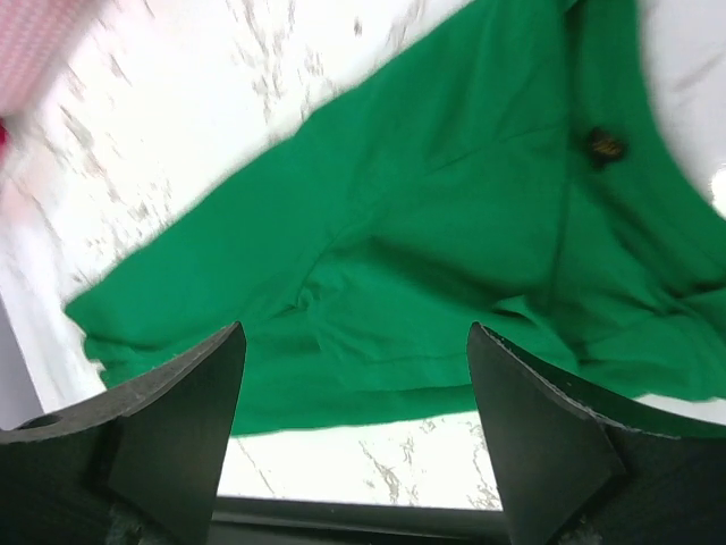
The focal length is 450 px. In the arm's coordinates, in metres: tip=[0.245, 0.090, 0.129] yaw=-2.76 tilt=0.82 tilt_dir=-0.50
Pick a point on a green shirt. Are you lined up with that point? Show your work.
Green shirt: at (431, 204)
Spot straight below the gripper: (476, 264)
Offset right in the picture ≈ -0.026 m
Offset up in the picture ≈ 0.031 m
Picture right, in the arm's axes = (cos(yaw), sin(yaw)) = (cos(-2.76), sin(-2.76)) = (-0.928, -0.372)
Picture up, in the arm's axes = (-sin(yaw), cos(yaw)) = (0.372, -0.928)
Move = offset right · picture right + offset up · picture up = -0.026 · (-0.928, -0.372) + 0.031 · (0.372, -0.928) = (0.036, -0.019) m
Target = tip + move = (0.245, 0.090) + (0.036, -0.019) = (0.281, 0.071) m
Distance to move = √(0.036² + (-0.019)²) = 0.041 m
Lined up (within 0.02 m)? 0.041 ≥ 0.02, so no
